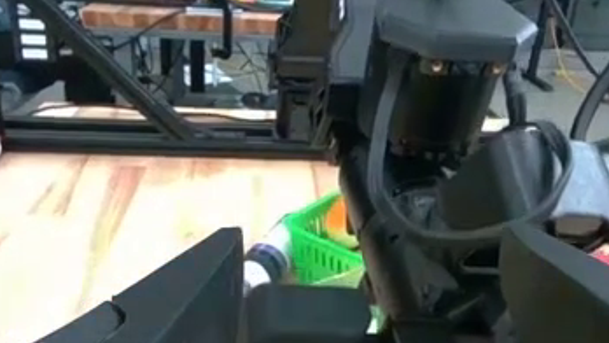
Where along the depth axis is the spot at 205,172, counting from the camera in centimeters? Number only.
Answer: 64.8
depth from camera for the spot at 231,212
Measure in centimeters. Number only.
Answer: 56.3
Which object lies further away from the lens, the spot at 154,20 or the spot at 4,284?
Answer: spot at 154,20
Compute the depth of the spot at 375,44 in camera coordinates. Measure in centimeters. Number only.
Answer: 23.3
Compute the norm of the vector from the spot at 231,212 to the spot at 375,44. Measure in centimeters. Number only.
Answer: 35.7
